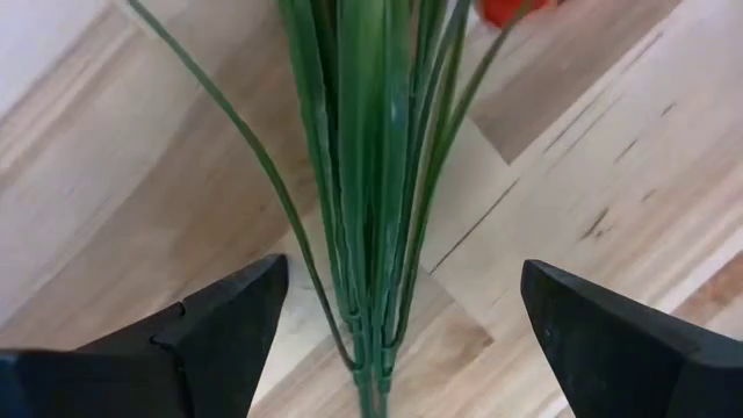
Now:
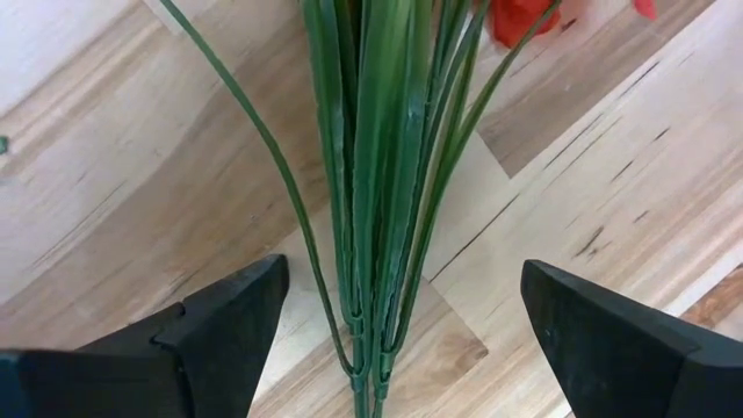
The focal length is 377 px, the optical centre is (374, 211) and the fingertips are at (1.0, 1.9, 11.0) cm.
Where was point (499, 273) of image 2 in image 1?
[502, 261]
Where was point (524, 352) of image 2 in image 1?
[529, 340]
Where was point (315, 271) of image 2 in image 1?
[310, 270]
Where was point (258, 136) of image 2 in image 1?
[242, 138]
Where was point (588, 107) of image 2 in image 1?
[587, 85]
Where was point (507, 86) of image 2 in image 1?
[502, 68]
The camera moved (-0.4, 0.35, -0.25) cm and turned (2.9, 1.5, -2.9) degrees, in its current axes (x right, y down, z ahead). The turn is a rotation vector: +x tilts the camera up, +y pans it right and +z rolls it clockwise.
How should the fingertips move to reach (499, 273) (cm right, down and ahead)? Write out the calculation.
Match in image 1: (502, 261)
Lens distortion: small
Corrected for the turn = (502, 261) rotated by (-2.9, -1.5, 2.9) degrees = (489, 286)
Parallax in y = 286 - 273 = 13 px
Pixels from centre = 286 - 211 = 75 px
Depth = (focal length × move down - pixels from centre × move ahead) / parallax = (377 × 0.35 - 75 × (-0.25)) / 13 = (131.95 - (-18.75)) / 13 = 150.7 / 13 = 11.6 cm
Right of the camera = (x - centre x) × depth / focal length = (499 - 374) × 11.6 / 377 = 3.8 cm
Down from the camera = (y - centre y) × depth / focal length = (273 - 211) × 11.6 / 377 = 1.9 cm
Offset = (right, down, depth) - fingertips = (3.8, 1.9, 11.6) - (1.0, 1.9, 11.0) = (2.8, 0.0, 0.6) cm
Would the fingertips close on that exact spot? maybe
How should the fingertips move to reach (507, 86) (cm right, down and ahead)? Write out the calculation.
Match in image 1: (502, 68)
Lens distortion: small
Corrected for the turn = (502, 68) rotated by (-2.9, -1.5, 2.9) degrees = (495, 97)
Parallax in x = 495 - 507 = -12 px
Pixels from centre = 495 - 374 = 121 px
Depth = (focal length × move right - pixels from centre × move ahead) / parallax = (377 × (-0.4) - 121 × (-0.25)) / (-12) = (-150.8 - (-30.25)) / (-12) = -120.55 / (-12) = 10.0 cm
Right of the camera = (x - centre x) × depth / focal length = (507 - 374) × 10.0 / 377 = 3.5 cm
Down from the camera = (y - centre y) × depth / focal length = (86 - 211) × 10.0 / 377 = -3.3 cm
Offset = (right, down, depth) - fingertips = (3.5, -3.3, 10.0) - (1.0, 1.9, 11.0) = (2.5, -5.2, -1.0) cm
Would the fingertips close on that exact spot? no
